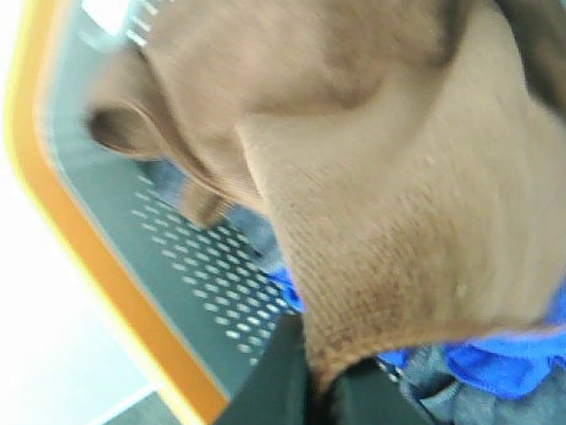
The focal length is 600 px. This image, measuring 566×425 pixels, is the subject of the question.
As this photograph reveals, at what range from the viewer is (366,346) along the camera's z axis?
3.80 inches

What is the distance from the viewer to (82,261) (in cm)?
34.6

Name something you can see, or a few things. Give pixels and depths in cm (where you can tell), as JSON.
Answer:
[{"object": "orange band", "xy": [83, 239]}, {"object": "towel", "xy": [411, 177]}, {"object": "grey basket", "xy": [205, 287], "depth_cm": 37.1}]

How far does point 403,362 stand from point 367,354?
29.7 cm

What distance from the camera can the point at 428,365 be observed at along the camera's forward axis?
1.211 feet

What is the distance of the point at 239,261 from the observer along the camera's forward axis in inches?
15.69

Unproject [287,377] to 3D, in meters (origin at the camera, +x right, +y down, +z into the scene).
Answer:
(0.001, 0.025, 0.091)

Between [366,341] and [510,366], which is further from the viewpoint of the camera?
[510,366]

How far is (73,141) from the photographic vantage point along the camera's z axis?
0.39 meters

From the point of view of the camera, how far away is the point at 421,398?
37.2 cm

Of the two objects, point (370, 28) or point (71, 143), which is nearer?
point (370, 28)

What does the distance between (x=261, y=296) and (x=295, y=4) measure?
18.2 cm

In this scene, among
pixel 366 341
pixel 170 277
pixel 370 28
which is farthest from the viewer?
pixel 170 277

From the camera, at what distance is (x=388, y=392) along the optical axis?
8.7 cm

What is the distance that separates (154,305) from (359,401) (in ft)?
0.90

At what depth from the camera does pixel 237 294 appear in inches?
14.92

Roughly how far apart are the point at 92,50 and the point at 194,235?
0.13 metres

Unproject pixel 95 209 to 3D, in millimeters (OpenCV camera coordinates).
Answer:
(-114, -2, 375)
